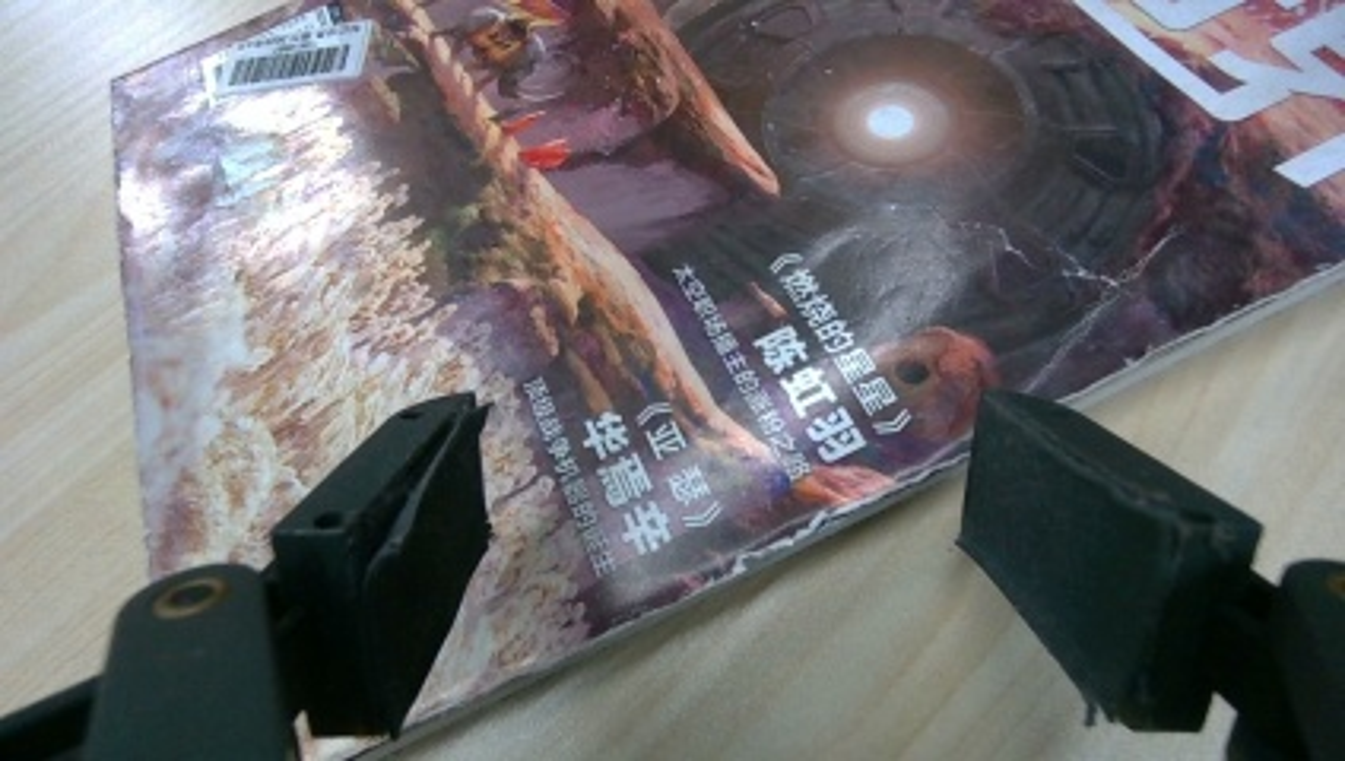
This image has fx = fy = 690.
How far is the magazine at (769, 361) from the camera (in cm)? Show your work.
True size ≈ 19.3 cm
Opposite edges: (134, 361), (1159, 361)
Apparent size = 1159 - 134 = 1025 px
Distance = focal length × true size / apparent size = 690 × 19.3 / 1025 = 13.0 cm
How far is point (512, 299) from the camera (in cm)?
12.1
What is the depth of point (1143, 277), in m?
0.115
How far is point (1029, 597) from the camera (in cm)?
7.9
